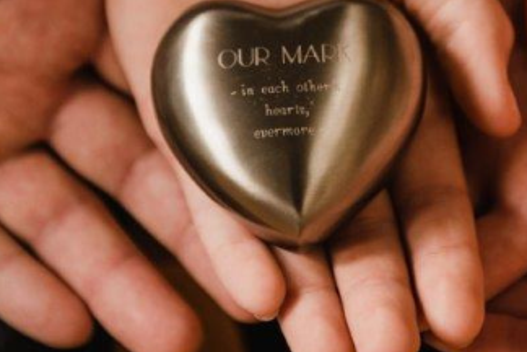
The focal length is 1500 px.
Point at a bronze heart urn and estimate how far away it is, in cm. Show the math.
Location: (290, 108)
Edge pixels: (160, 118), (423, 95)
Size in the image = √((423 - 160)² + (118 - 95)²) = 264 px
Actual size ≈ 7.0 cm
Depth = focal length × actual size / size in the image = 1500 × 7.0 / 264 = 39.8 cm
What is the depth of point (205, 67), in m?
0.404
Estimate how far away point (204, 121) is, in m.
0.397
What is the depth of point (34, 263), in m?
0.454
